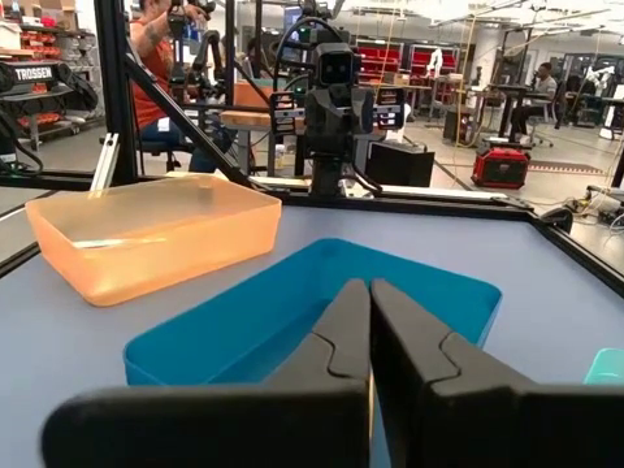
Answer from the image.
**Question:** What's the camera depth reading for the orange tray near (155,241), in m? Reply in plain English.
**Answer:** 0.43 meters, roughly.

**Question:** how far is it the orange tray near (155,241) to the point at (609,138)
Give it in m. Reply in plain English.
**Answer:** That's roughly 5.45 meters.

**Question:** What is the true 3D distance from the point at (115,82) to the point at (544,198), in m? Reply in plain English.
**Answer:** My estimate is 4.06 meters.

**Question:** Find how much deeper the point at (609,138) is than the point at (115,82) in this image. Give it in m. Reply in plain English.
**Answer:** Around 3.84 meters, I think.

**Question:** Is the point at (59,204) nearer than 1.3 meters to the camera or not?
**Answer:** Yes

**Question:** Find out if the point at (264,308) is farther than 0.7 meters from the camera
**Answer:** No

